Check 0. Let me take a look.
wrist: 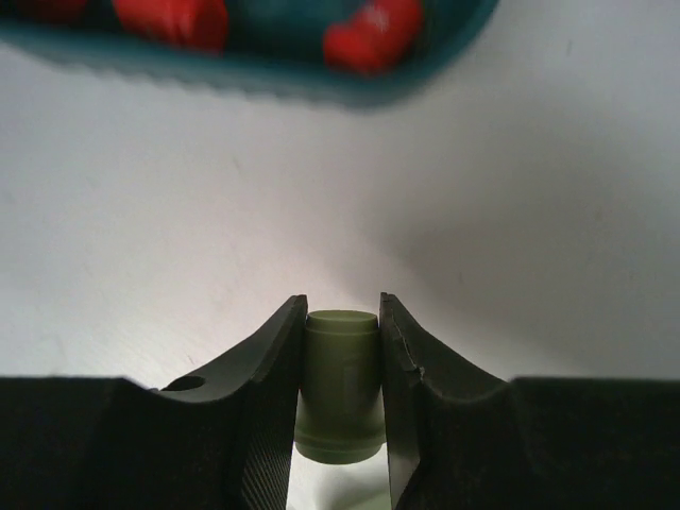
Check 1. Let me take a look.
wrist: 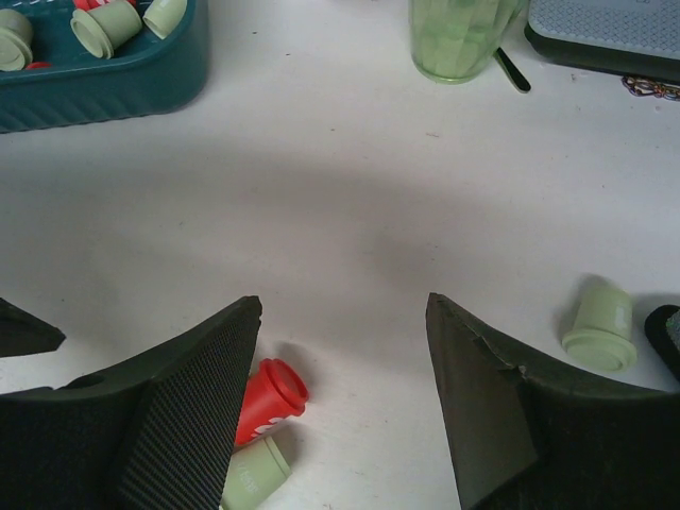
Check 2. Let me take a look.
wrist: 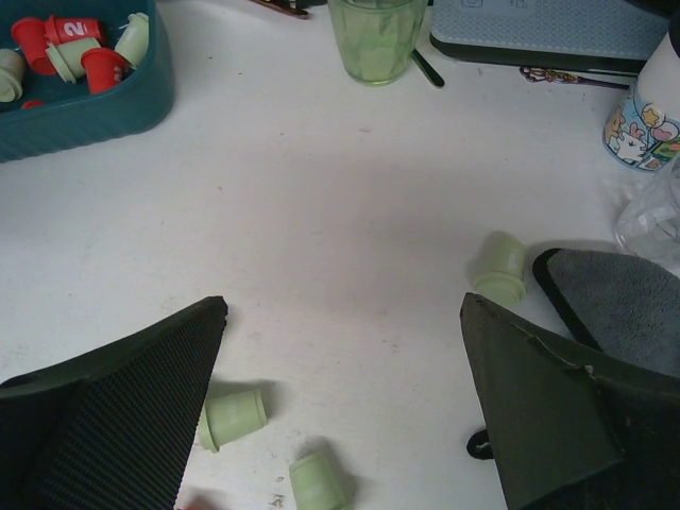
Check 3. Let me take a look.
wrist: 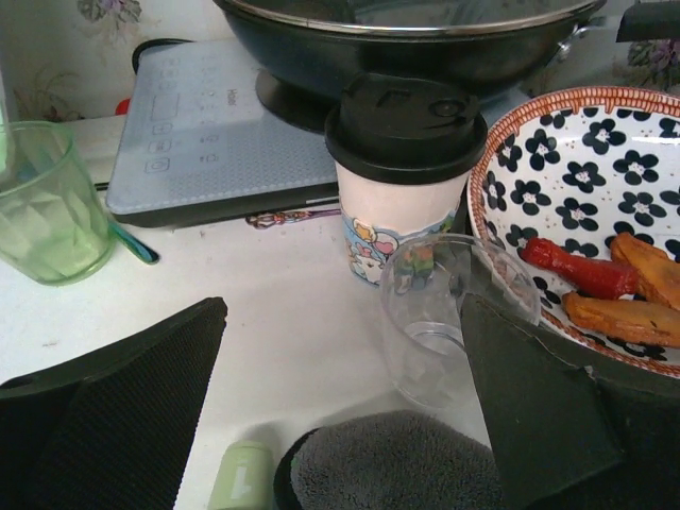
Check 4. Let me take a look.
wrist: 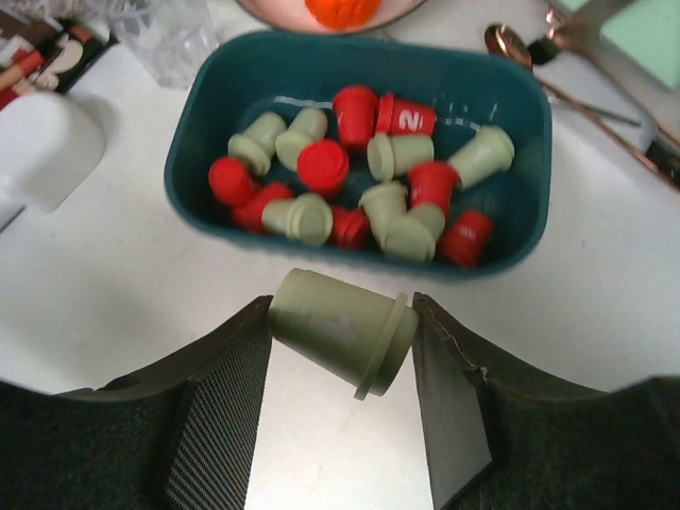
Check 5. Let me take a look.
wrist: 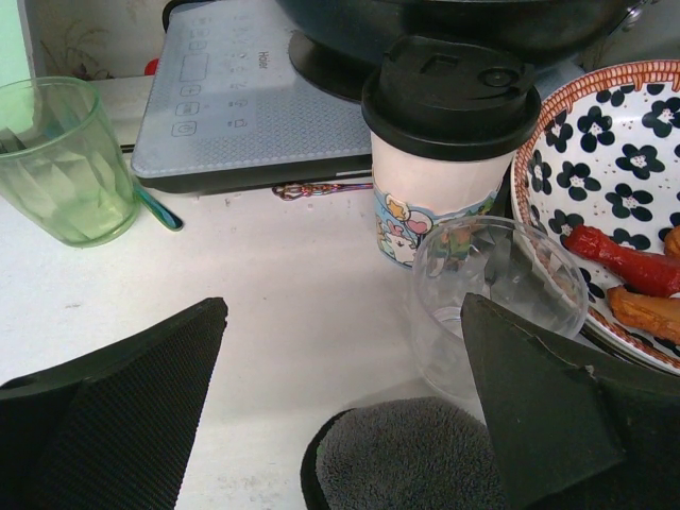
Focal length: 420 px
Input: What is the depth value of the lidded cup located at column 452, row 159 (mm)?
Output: 190 mm
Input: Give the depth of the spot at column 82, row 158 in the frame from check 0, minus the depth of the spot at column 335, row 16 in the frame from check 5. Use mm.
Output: -37 mm
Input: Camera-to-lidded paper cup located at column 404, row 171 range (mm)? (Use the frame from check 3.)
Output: 200 mm
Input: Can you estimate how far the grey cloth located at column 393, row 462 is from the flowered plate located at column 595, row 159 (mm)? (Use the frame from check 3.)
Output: 258 mm
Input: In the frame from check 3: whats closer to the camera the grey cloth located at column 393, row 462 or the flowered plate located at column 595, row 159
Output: the grey cloth
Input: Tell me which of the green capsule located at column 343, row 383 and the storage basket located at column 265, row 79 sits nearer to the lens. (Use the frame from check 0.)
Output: the green capsule
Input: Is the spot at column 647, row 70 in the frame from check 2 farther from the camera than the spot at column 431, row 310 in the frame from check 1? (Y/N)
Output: Y
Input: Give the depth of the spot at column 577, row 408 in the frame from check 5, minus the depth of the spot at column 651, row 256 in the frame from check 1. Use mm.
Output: -195 mm
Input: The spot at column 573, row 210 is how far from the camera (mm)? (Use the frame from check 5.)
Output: 259 mm
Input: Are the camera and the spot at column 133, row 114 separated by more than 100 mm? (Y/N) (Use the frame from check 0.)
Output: Y
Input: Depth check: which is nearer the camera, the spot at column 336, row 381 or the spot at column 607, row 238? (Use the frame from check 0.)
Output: the spot at column 336, row 381
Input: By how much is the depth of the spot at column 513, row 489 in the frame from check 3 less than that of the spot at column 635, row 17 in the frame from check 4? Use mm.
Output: 183 mm
